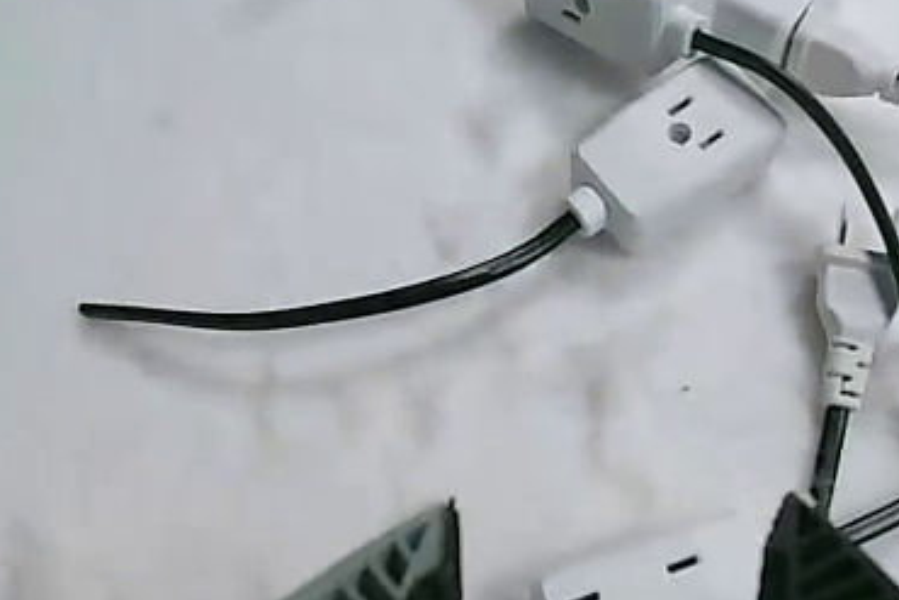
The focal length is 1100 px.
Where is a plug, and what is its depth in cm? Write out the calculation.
Location: (698, 137)
Edge pixels: (583, 229), (752, 94)
Size in pixels = √((752 − 583)² + (229 − 94)²) = 216 px
Physical size ≈ 5.1 cm
Distance from the camera = focal length × physical size ÷ size in pixels = 1100 × 5.1 ÷ 216 = 26.0 cm
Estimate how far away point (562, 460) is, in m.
0.234
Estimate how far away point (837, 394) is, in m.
0.238
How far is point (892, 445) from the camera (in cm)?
23.5
